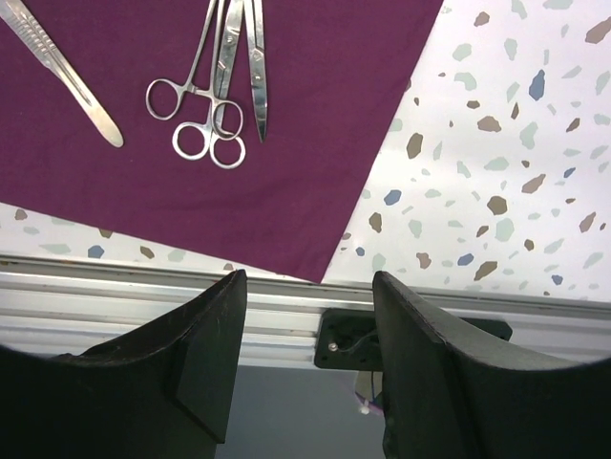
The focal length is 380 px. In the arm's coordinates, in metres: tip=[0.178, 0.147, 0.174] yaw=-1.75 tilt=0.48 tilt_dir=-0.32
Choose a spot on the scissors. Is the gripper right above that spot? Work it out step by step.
Scissors: pixel (223, 54)
Spot straight below the gripper: (297, 176)
Offset right in the picture ≈ -0.050 m
Offset up in the picture ≈ 0.089 m
Picture right, in the arm's axes = (cos(yaw), sin(yaw)) = (cos(-1.75), sin(-1.75)) = (-0.178, -0.984)
Picture up, in the arm's axes = (-sin(yaw), cos(yaw)) = (0.984, -0.178)
Move = offset right * picture right + offset up * picture up = -0.050 * (-0.178, -0.984) + 0.089 * (0.984, -0.178) = (0.096, 0.033) m
Target = tip + move = (0.178, 0.147) + (0.096, 0.033) = (0.274, 0.180) m
Length of the move = sqrt(0.096^2 + 0.033^2) = 0.102 m
Lined up (within 0.02 m)? 0.102 >= 0.02, so no
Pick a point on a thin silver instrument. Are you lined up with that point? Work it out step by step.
Thin silver instrument: pixel (64, 72)
Spot straight below the gripper: (297, 176)
Offset right in the picture ≈ -0.159 m
Offset up in the picture ≈ 0.079 m
Picture right, in the arm's axes = (cos(yaw), sin(yaw)) = (cos(-1.75), sin(-1.75)) = (-0.178, -0.984)
Picture up, in the arm's axes = (-sin(yaw), cos(yaw)) = (0.984, -0.178)
Move = offset right * picture right + offset up * picture up = -0.159 * (-0.178, -0.984) + 0.079 * (0.984, -0.178) = (0.106, 0.142) m
Target = tip + move = (0.178, 0.147) + (0.106, 0.142) = (0.284, 0.289) m
Length of the move = sqrt(0.106^2 + 0.142^2) = 0.177 m
Lined up (within 0.02 m)? 0.177 >= 0.02, so no
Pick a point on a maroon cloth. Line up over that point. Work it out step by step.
Maroon cloth: pixel (342, 56)
Spot straight below the gripper: (297, 176)
Offset right in the picture ≈ 0.033 m
Offset up in the picture ≈ 0.087 m
Picture right, in the arm's axes = (cos(yaw), sin(yaw)) = (cos(-1.75), sin(-1.75)) = (-0.178, -0.984)
Picture up, in the arm's axes = (-sin(yaw), cos(yaw)) = (0.984, -0.178)
Move = offset right * picture right + offset up * picture up = 0.033 * (-0.178, -0.984) + 0.087 * (0.984, -0.178) = (0.080, -0.048) m
Target = tip + move = (0.178, 0.147) + (0.080, -0.048) = (0.258, 0.099) m
Length of the move = sqrt(0.080^2 + (-0.048)^2) = 0.093 m
Lined up before the move (within 0.02 m)? 0.093 >= 0.02, so no
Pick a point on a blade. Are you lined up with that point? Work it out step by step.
Blade: pixel (253, 32)
Spot straight below the gripper: (297, 176)
Offset right in the picture ≈ -0.029 m
Offset up in the picture ≈ 0.103 m
Picture right, in the arm's axes = (cos(yaw), sin(yaw)) = (cos(-1.75), sin(-1.75)) = (-0.178, -0.984)
Picture up, in the arm's axes = (-sin(yaw), cos(yaw)) = (0.984, -0.178)
Move = offset right * picture right + offset up * picture up = -0.029 * (-0.178, -0.984) + 0.103 * (0.984, -0.178) = (0.107, 0.010) m
Target = tip + move = (0.178, 0.147) + (0.107, 0.010) = (0.285, 0.157) m
Length of the move = sqrt(0.107^2 + 0.010^2) = 0.107 m
Lined up (within 0.02 m)? 0.107 >= 0.02, so no
